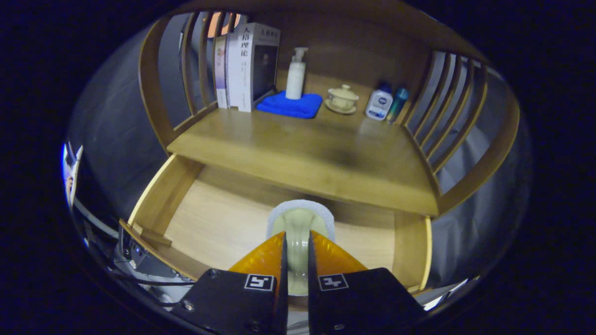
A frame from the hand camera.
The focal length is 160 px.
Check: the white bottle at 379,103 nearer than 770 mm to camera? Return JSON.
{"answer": true}
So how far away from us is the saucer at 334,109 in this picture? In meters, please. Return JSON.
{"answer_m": 0.377}
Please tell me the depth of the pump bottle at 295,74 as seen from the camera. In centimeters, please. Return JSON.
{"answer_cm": 34.7}
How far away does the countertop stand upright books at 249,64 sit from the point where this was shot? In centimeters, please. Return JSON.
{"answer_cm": 24.4}
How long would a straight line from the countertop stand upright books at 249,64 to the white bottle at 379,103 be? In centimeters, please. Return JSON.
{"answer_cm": 34.7}
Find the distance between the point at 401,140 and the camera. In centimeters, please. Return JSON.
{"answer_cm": 34.3}
